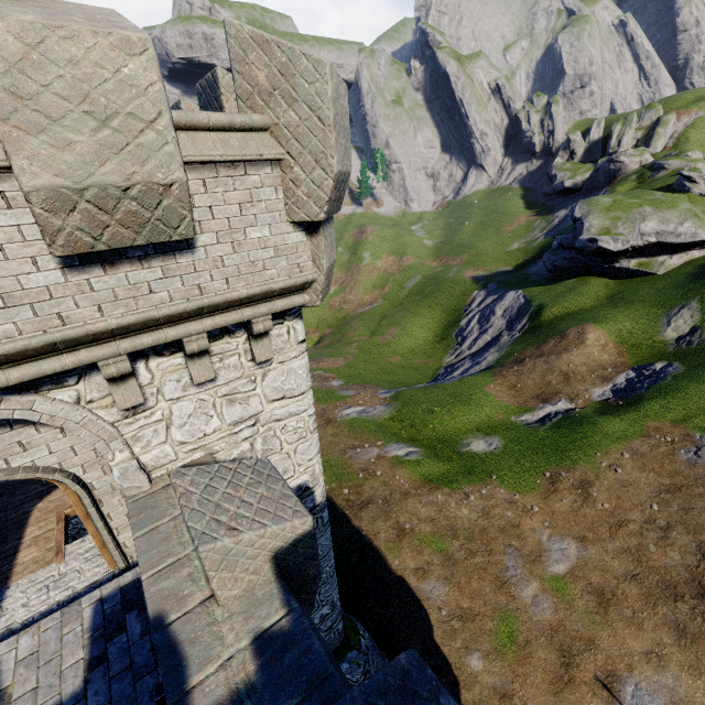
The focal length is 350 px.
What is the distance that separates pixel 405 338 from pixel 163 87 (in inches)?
1780

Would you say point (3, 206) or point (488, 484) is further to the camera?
point (488, 484)

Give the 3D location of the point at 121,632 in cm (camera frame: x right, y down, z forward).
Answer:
(-341, 414, 520)

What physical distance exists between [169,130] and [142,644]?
6.65 meters

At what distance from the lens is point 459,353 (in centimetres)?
4203

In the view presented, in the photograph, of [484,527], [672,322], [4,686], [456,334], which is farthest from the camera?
[456,334]

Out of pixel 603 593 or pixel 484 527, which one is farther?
pixel 484 527

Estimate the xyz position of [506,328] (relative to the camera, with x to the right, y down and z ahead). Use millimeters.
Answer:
(16920, -2608, 38812)

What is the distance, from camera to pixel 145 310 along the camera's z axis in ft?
14.2

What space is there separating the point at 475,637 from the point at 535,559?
463 cm

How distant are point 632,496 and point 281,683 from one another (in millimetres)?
20459

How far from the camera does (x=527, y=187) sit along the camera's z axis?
70812mm

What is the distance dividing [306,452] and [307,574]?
3051mm

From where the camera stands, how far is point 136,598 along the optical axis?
5625mm

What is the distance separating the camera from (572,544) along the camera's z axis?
639 inches

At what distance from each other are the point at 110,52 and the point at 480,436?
82.7 feet

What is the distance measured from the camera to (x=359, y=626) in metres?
11.8

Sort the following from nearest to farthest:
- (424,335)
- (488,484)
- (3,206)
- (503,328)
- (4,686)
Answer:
(3,206), (4,686), (488,484), (503,328), (424,335)

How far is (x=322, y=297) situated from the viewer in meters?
5.87

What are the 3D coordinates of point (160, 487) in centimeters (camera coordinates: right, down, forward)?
(-296, 208, 543)

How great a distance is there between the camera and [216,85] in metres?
6.01

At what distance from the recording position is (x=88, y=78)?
303 centimetres

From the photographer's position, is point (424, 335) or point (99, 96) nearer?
point (99, 96)
